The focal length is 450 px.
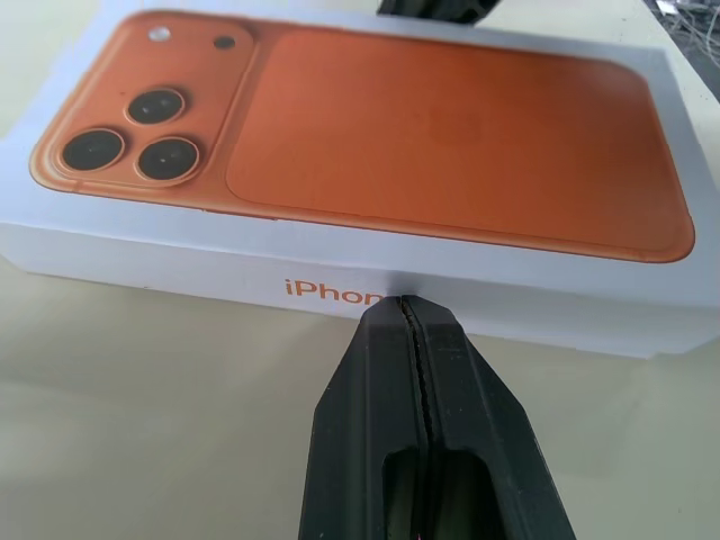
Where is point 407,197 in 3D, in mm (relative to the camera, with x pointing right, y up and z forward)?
(10, 16, 96)

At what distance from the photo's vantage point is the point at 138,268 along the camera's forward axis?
10.0 cm

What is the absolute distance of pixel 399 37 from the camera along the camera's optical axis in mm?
126

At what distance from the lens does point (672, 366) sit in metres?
0.112

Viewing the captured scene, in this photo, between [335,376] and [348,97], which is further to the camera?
[348,97]

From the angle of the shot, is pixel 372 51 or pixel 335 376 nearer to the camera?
pixel 335 376

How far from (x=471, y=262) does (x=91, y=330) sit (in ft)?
0.293

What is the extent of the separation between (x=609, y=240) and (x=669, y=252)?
13 millimetres

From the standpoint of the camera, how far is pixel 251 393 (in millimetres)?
99

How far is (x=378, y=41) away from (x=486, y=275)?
78 millimetres

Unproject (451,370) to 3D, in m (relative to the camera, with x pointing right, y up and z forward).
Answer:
(0.014, -0.015, 0.066)

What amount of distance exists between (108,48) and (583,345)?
0.478 ft

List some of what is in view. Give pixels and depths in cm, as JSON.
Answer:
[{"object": "lid", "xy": [371, 270], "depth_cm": 8.8}]

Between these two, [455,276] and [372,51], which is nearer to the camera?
[455,276]

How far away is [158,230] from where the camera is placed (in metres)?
0.091

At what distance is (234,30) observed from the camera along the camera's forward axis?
122 millimetres

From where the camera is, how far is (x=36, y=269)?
0.109 m

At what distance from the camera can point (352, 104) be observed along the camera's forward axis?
11.0cm
